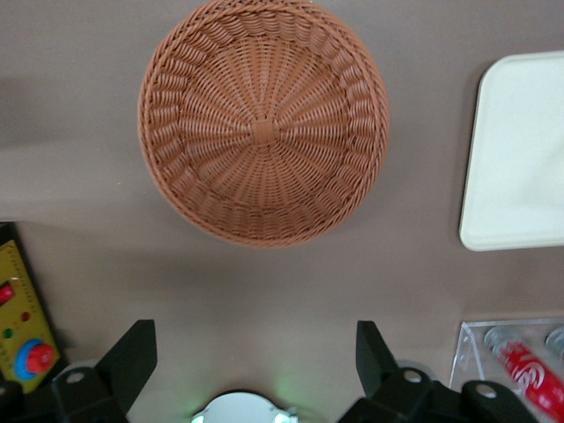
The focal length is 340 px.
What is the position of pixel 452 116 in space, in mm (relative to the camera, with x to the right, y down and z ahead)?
(220, -130, 445)

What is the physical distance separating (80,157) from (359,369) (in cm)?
47.1

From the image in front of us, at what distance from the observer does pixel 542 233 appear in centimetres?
51.1

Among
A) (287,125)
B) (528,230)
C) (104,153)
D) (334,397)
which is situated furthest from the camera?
(334,397)

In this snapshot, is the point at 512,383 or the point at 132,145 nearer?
the point at 132,145

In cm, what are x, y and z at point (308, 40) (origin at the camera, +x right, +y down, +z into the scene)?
(2.8, -19.9, 38.6)

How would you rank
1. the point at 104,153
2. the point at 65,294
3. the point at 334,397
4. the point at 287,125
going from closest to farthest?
the point at 287,125 < the point at 104,153 < the point at 65,294 < the point at 334,397

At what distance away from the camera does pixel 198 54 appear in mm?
391

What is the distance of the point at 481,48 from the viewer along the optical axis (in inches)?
16.23

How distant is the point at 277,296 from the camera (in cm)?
55.7

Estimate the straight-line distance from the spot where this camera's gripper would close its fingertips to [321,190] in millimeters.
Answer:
319

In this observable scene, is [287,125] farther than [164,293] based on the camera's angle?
No

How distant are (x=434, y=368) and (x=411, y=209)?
327 millimetres

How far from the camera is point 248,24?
1.218 feet

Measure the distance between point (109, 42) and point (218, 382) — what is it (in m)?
0.571

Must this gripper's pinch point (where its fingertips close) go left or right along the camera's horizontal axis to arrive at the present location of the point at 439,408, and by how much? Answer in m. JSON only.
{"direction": "right", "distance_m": 0.057}

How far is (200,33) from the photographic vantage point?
14.36 inches

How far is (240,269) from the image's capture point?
537 millimetres

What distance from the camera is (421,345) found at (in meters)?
0.598

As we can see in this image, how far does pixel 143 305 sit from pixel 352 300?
1.131 feet

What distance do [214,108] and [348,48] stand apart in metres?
0.176

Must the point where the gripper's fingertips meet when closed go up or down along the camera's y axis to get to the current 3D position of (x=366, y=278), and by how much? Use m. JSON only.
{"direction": "down", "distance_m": 0.048}

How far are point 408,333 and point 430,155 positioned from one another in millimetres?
311

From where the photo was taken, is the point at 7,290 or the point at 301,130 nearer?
the point at 301,130

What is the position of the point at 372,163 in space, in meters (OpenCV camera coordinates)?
(0.106, -0.063, 0.412)

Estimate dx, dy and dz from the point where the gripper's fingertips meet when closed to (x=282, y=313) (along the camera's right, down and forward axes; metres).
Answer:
(0.009, 0.110, 0.407)

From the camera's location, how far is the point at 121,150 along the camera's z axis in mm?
462
